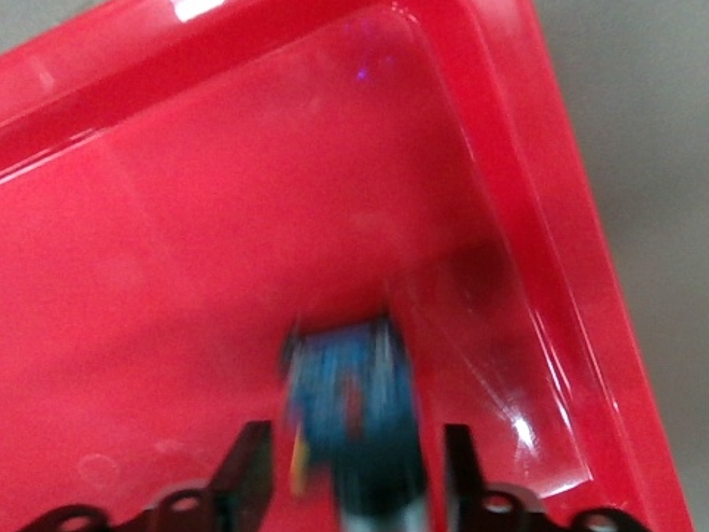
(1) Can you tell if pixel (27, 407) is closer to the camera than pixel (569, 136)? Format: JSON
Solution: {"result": false}
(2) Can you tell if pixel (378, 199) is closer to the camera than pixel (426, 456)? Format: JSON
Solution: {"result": true}
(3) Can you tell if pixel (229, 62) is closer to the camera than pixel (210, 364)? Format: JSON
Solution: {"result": true}
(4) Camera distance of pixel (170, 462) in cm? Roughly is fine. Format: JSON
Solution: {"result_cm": 22}
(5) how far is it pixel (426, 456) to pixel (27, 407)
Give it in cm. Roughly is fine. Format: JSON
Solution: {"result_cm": 15}
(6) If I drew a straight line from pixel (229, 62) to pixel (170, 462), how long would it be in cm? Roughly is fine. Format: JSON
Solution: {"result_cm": 15}
